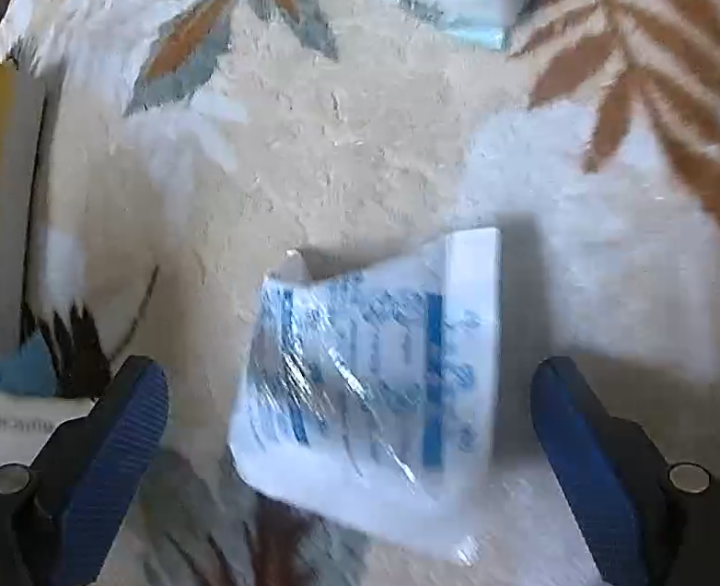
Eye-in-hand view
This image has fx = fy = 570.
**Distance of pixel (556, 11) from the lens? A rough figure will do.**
129 mm

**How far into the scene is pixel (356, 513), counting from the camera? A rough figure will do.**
113 mm

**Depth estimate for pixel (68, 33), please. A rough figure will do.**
275 mm

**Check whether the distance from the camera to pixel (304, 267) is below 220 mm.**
yes

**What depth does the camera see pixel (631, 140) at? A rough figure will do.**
117 mm

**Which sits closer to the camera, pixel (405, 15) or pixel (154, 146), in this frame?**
pixel (405, 15)

